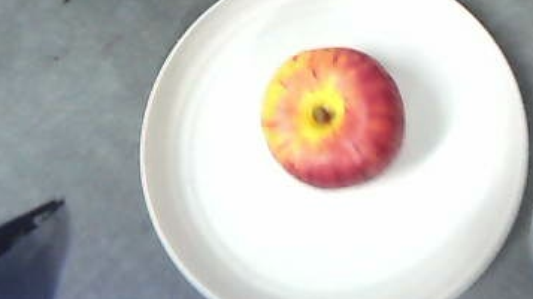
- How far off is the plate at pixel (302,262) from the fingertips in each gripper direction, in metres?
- 0.007 meters to the left, 0.137 meters down, 0.177 meters forward.
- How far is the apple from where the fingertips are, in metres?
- Approximately 0.181 meters.
